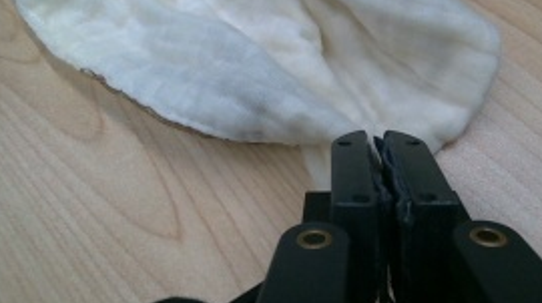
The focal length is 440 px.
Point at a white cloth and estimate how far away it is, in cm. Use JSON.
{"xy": [259, 11], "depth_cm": 12.5}
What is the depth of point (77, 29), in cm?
12.5
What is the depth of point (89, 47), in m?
0.121
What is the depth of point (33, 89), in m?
0.131
